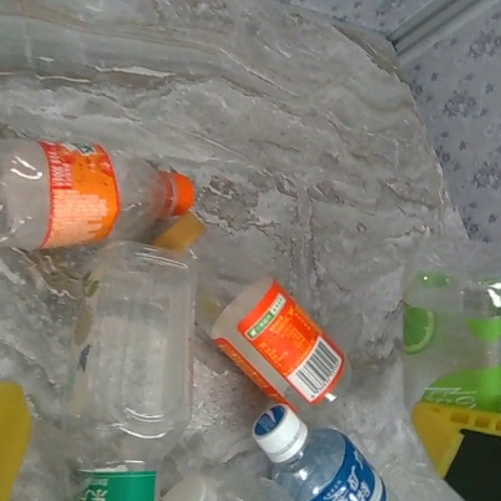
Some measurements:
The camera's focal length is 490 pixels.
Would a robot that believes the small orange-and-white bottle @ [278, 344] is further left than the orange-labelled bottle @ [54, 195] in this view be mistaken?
yes
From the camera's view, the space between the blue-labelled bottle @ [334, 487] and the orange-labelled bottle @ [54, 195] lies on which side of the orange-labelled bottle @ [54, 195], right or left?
right
